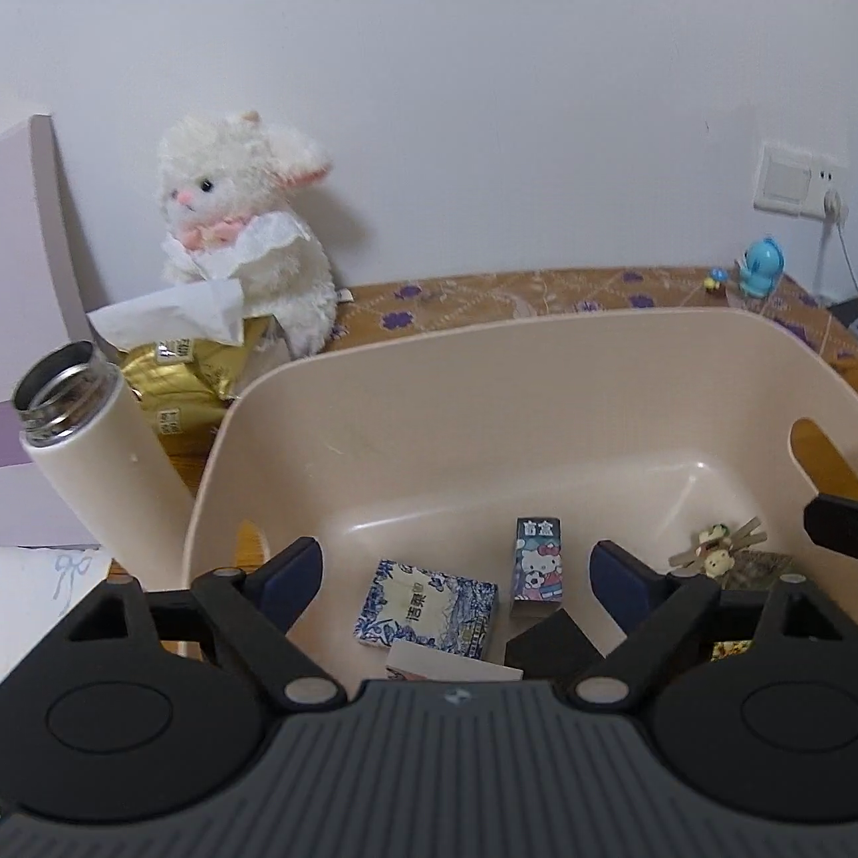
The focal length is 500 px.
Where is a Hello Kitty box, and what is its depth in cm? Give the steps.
Pixel: (539, 559)
Endpoints: (514, 567), (562, 567)
Size in pixels = 562 - 514 = 48 px
True size ≈ 2.5 cm
Distance from the camera = focal length · true size / size in pixels = 500 · 2.5 / 48 = 26.0 cm
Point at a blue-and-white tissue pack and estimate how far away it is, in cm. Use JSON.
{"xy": [428, 609], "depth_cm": 22.9}
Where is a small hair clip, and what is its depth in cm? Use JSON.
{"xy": [723, 543], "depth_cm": 25.1}
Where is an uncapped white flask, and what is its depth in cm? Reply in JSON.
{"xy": [102, 453], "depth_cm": 18.2}
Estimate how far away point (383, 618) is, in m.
0.226
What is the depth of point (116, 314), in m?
0.289
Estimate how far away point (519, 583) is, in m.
0.236
